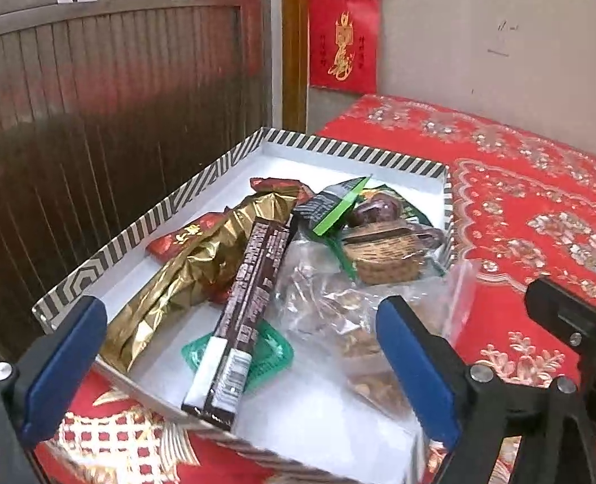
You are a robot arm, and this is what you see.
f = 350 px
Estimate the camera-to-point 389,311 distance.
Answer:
roughly 4.3 inches
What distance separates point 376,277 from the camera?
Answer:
roughly 7.9 inches
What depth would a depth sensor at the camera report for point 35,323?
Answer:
roughly 14.3 inches
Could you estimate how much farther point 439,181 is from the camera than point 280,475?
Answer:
roughly 8.4 inches
